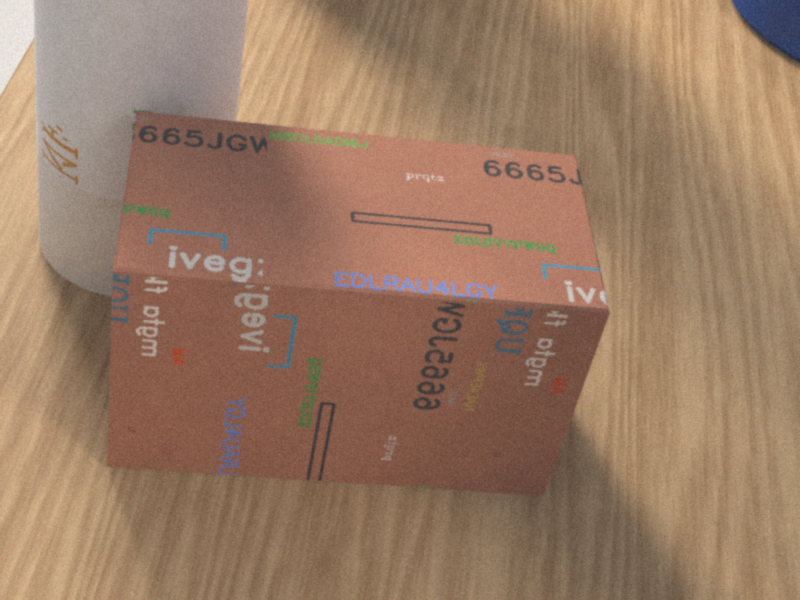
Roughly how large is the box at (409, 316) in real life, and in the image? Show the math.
Real size ≈ 12.5 cm
Edge pixels: (112, 287), (600, 336)
Apparent size = √((600 − 112)² + (336 − 287)²) = 490 px
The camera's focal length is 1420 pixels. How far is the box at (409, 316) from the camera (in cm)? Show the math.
Distance = focal length × real size ÷ apparent size = 1420 × 12.5 ÷ 490 = 36.2 cm
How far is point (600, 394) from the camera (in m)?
0.449
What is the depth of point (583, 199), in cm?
39.4
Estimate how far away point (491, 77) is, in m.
0.567
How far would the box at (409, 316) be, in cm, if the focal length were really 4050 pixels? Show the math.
Distance = focal length × real size ÷ apparent size = 4050 × 12.5 ÷ 490 = 103.3 cm
